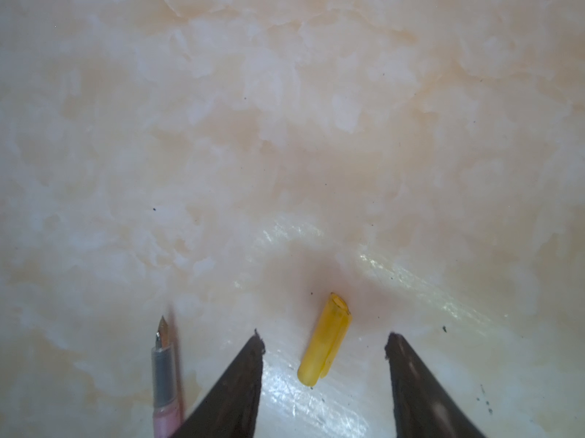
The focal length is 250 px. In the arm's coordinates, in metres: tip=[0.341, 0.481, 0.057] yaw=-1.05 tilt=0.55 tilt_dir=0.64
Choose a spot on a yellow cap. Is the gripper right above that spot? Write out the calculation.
Yellow cap: at (321, 352)
Spot straight below the gripper: (326, 316)
Gap right in the image: about -0.003 m
Gap up in the image: about -0.018 m
Image right, in the arm's axes = (cos(yaw), sin(yaw)) = (cos(-1.05), sin(-1.05)) = (0.498, -0.867)
Image up, in the arm's axes = (-sin(yaw), cos(yaw)) = (0.867, 0.498)
Move = gap right * image right + gap up * image up = -0.003 * (0.498, -0.867) + (-0.018) * (0.867, 0.498) = (-0.017, -0.006) m
New position = tip + move = (0.341, 0.481) + (-0.017, -0.006) = (0.324, 0.475) m
Length of the move = sqrt((-0.017)^2 + (-0.006)^2) = 0.018 m
Lined up (within 0.02 m)? 0.018 < 0.02, so yes
